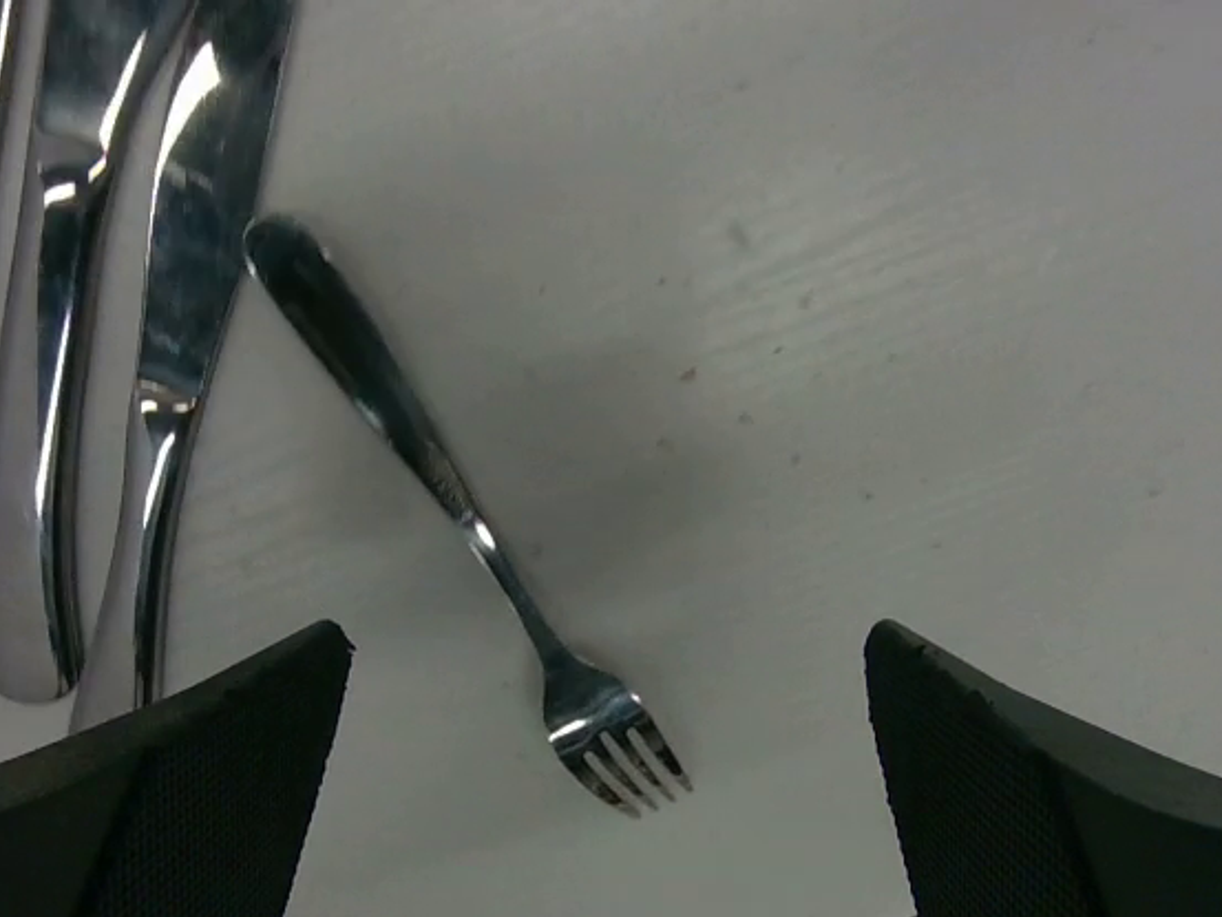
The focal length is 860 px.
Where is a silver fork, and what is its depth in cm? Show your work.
Position in the image: (606, 734)
Opposite edges: (271, 217), (649, 807)
Apparent size = sqrt((649 - 271)**2 + (807 - 217)**2) = 701 px
True size ~ 16.3 cm
Depth = focal length * true size / apparent size = 860 * 16.3 / 701 = 20.0 cm
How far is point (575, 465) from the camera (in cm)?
18.6
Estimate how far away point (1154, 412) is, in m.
0.204
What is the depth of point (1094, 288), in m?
0.189
